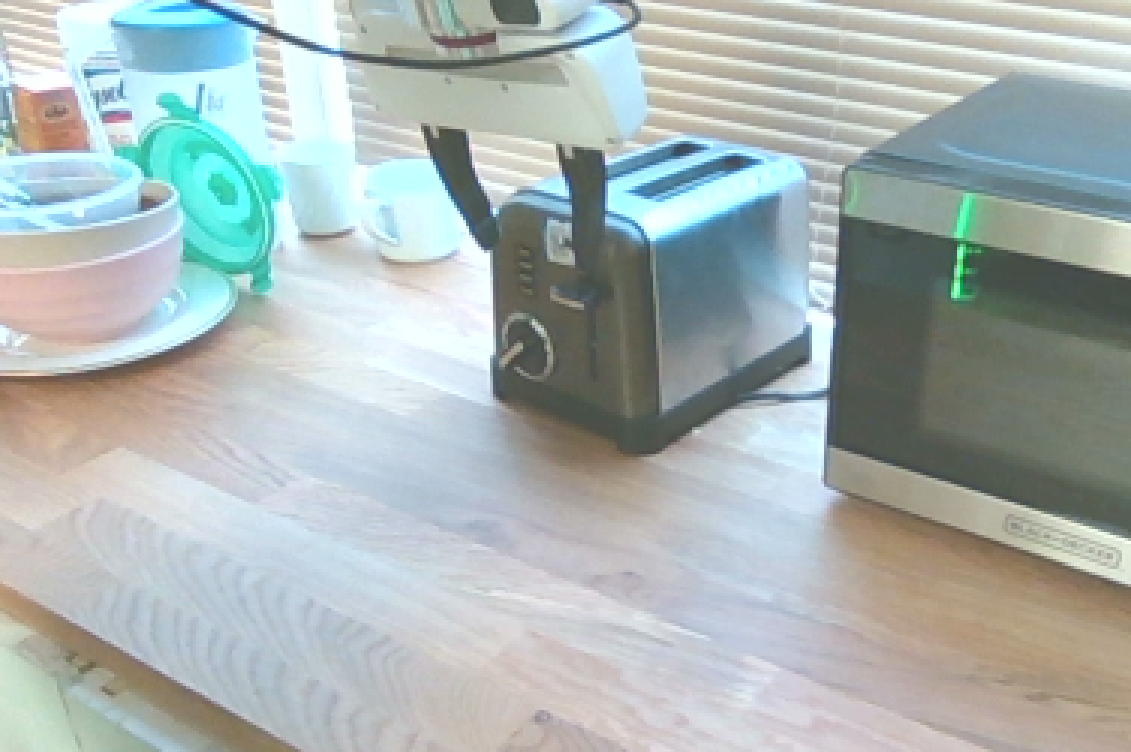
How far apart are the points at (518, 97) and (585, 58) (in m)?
0.07
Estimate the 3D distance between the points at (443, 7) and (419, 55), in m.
0.08
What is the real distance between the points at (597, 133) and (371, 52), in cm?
16.9
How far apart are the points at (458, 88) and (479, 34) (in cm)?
5.5
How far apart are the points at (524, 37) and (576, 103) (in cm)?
4.7
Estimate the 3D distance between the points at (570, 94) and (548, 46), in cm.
3.2
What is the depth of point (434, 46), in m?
0.73
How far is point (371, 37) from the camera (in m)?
0.74
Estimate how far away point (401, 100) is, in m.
0.77
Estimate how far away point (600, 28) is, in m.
0.67
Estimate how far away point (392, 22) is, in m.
0.73
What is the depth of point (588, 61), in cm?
66.3
